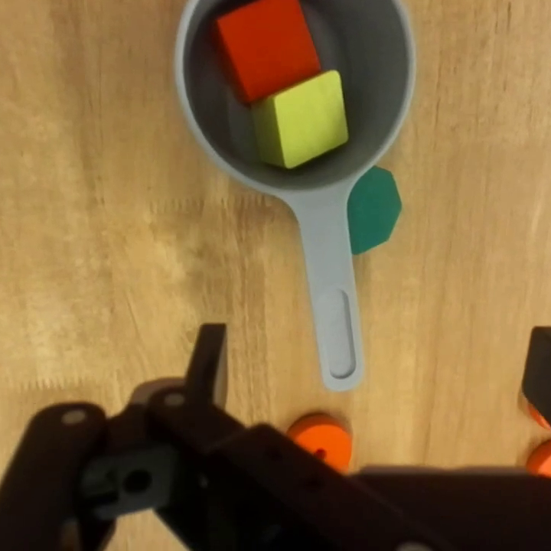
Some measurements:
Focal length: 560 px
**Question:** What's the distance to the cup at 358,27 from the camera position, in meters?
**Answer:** 0.235 meters.

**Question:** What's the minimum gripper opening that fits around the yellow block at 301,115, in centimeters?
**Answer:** 2.8 centimeters.

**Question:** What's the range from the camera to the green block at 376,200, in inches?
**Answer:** 9.1 inches.

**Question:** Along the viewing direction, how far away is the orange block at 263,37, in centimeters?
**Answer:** 21.2 centimeters.

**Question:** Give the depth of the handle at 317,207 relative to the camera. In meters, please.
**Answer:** 0.207 meters.

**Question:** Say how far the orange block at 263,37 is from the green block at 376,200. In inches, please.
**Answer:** 3.0 inches.

